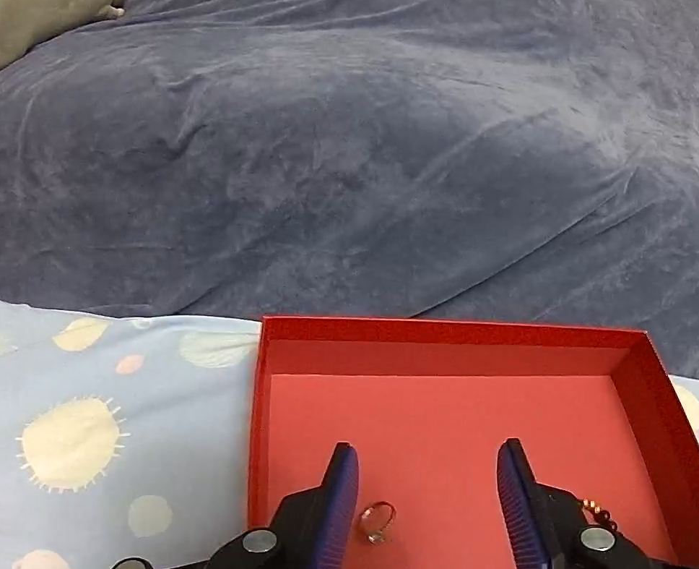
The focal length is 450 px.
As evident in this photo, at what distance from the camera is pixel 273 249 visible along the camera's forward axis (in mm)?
696

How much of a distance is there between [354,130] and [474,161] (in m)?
0.176

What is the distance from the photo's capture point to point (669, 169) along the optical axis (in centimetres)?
63.2

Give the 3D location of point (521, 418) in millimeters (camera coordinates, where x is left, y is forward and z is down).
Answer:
(-103, 247, 80)

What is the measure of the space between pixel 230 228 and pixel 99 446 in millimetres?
509

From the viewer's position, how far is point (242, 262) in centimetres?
71.2

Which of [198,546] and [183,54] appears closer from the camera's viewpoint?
[198,546]

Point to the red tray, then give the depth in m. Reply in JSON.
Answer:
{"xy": [420, 330], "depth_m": 0.237}

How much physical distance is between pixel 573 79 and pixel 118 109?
849 millimetres

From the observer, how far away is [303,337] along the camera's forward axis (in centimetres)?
23.5

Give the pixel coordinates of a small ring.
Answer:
[377,521]

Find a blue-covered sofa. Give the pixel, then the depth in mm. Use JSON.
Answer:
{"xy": [355, 134], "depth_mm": 610}

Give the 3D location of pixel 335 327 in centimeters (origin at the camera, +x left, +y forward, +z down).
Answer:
(0.7, 23.2, 2.2)

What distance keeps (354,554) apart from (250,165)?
1.827 ft

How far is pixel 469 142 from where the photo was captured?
0.605 m

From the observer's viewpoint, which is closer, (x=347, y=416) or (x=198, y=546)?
(x=198, y=546)

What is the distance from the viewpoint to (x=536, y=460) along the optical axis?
0.227 m

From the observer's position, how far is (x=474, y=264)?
67.7cm

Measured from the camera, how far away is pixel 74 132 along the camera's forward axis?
0.600 m

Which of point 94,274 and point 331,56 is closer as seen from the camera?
point 331,56
